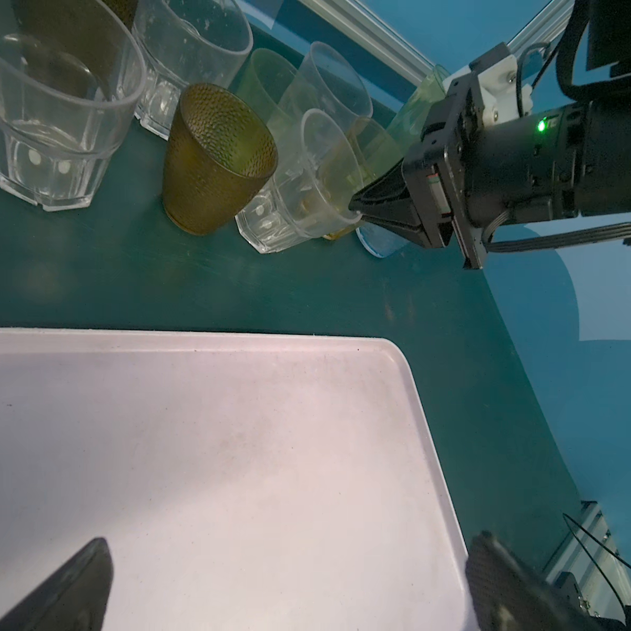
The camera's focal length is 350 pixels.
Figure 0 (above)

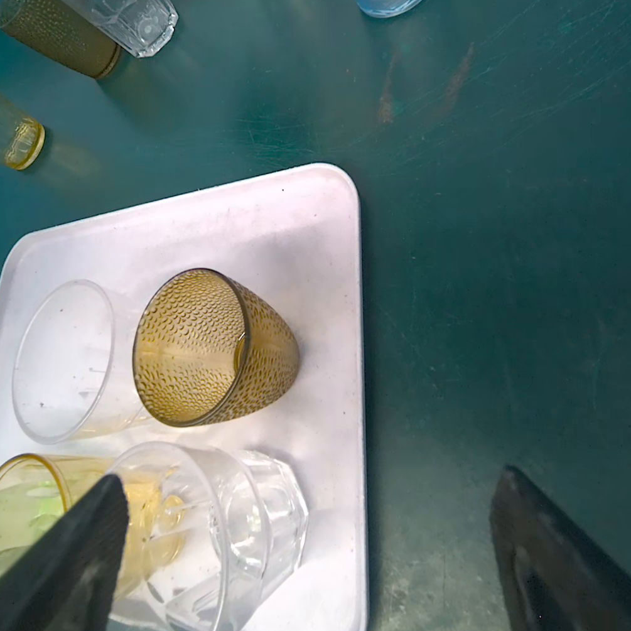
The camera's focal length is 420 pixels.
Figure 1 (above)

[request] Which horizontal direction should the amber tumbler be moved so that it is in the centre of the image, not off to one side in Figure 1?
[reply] right
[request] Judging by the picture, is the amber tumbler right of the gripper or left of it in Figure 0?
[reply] left
